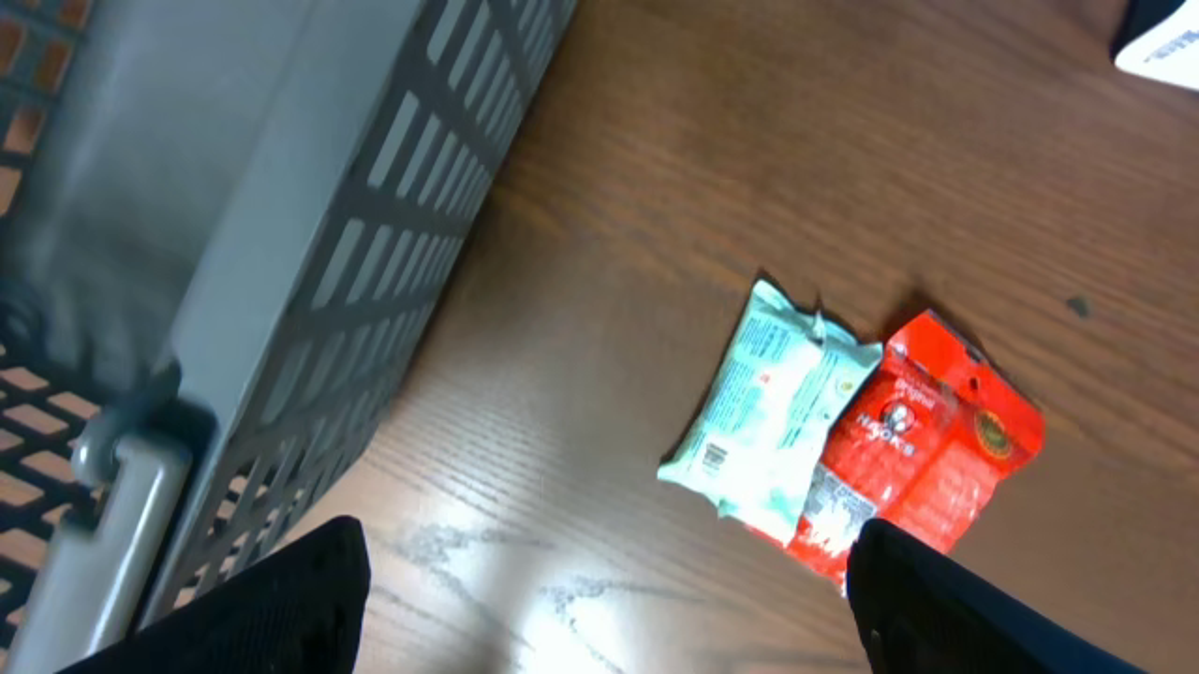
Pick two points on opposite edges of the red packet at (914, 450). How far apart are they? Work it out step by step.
Physical span ≈ 15.7 cm
Edge pixels: (810, 564), (991, 367)
Apparent span = sqrt((991 - 810)^2 + (564 - 367)^2) = 268 px
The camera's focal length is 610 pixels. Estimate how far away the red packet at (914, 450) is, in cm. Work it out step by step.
Depth = focal length * physical span / apparent span = 610 * 15.7 / 268 = 35.7 cm
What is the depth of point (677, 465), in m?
0.364
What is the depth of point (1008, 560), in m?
0.379
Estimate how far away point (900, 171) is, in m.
0.362
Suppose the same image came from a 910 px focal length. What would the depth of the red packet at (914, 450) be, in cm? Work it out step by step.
Depth = focal length * physical span / apparent span = 910 * 15.7 / 268 = 53.3 cm
